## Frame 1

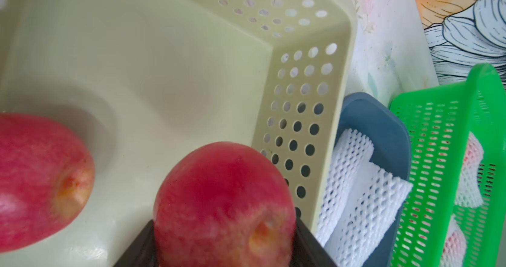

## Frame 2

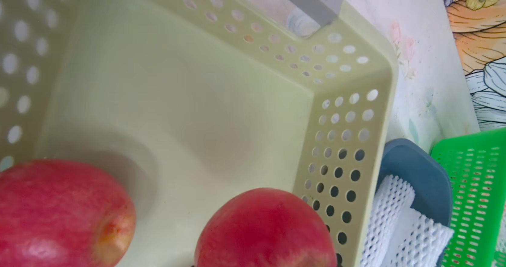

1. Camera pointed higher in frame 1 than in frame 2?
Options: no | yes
no
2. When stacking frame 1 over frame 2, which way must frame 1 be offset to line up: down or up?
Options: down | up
down
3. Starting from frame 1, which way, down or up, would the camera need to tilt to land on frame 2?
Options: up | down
up
